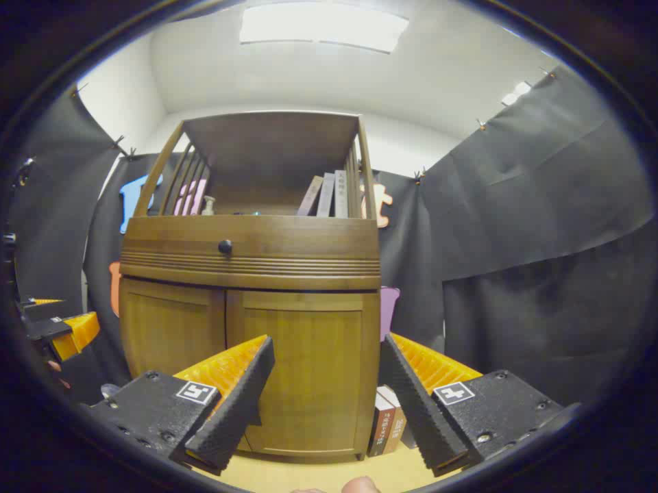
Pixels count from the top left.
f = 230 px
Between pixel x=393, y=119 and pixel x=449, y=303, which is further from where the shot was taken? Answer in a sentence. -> Pixel x=393, y=119, it's more distant.
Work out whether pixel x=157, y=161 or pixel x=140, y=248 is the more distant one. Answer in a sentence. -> Pixel x=157, y=161 is the more distant one.
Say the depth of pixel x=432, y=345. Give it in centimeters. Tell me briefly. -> Depth: 98.4 cm.
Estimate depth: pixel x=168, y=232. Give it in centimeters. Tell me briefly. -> Close to 35.5 cm.
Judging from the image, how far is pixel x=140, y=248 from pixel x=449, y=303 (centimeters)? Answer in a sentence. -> That's roughly 125.1 cm.
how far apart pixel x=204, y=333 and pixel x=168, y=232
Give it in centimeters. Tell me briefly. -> Straight line: 23.5 cm.
